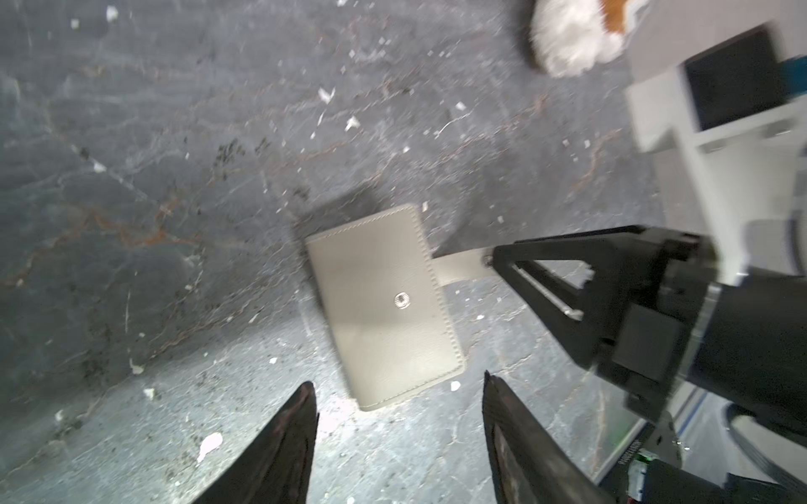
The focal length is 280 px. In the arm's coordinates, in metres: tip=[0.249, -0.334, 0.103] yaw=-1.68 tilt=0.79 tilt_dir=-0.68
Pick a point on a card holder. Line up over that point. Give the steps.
Card holder: pixel (383, 304)
Where the gripper would land: (330, 351)
Offset right in the image ≈ 0.023 m
Offset up in the image ≈ 0.028 m
Image right, in the arm's axes = (cos(yaw), sin(yaw)) = (cos(-1.68), sin(-1.68)) = (-0.109, -0.994)
Image up, in the arm's axes = (-sin(yaw), cos(yaw)) = (0.994, -0.109)
Move = offset right × image right + offset up × image up = 0.023 × (-0.109, -0.994) + 0.028 × (0.994, -0.109) = (0.025, -0.026) m
Target = tip + move = (0.249, -0.334) + (0.025, -0.026) = (0.274, -0.360) m
Length of the move = √(0.025² + (-0.026)²) = 0.036 m
Lined up already (within 0.02 m)? 0.036 ≥ 0.02, so no
